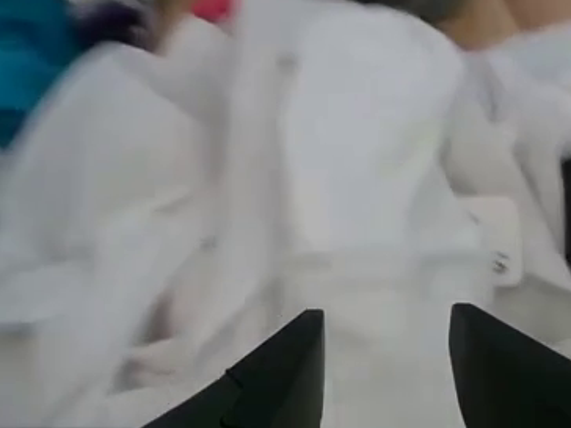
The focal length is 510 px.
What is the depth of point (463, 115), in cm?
20.5
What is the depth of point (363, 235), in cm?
17.3
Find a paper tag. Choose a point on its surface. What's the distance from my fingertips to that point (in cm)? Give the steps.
Where the fingertips would meet: pixel (396, 329), depth: about 11.0 cm
Paper tag: pixel (493, 210), depth: about 18.9 cm
Ahead = object depth - fingertip depth = 18.9 - 11.0 = 7.9 cm
Right of the fingertips: about 4.4 cm
Down from the fingertips: about -3.0 cm
Total distance = sqrt(ahead^2 + right^2 + down^2) = sqrt(7.9^2 + 4.4^2 + (-3.0)^2) = 9.5 cm
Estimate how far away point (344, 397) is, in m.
0.149
